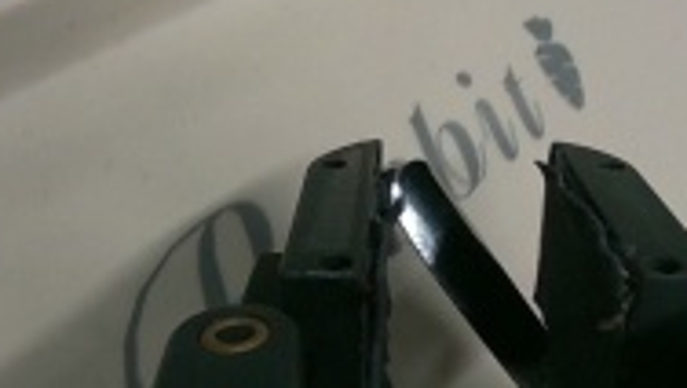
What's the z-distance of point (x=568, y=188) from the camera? It's about 8.9 centimeters away.
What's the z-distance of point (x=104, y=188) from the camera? Looks like 10.8 centimeters.
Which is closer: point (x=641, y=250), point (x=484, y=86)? Point (x=641, y=250) sits closer.
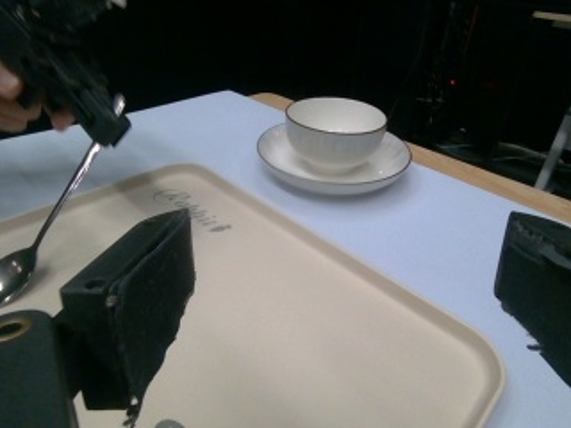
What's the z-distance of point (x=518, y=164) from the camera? It's about 182.8 centimeters away.
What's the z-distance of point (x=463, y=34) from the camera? Looks like 180.6 centimeters.
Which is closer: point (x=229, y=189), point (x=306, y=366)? Point (x=306, y=366) sits closer.
